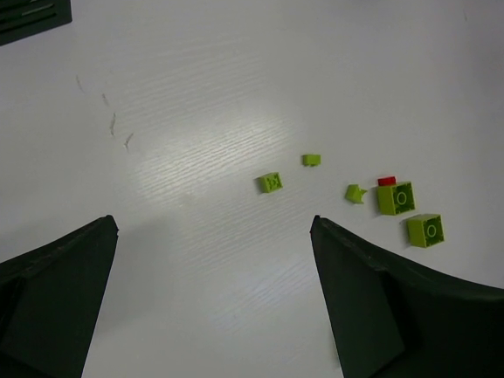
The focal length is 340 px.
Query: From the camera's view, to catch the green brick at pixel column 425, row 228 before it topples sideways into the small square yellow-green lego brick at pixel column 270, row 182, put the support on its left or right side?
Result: left
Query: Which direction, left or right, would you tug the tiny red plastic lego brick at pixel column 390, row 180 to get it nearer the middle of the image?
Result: left
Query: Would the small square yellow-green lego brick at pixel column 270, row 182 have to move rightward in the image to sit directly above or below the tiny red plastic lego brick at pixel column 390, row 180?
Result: yes
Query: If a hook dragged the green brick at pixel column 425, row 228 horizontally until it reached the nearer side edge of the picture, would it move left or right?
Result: right
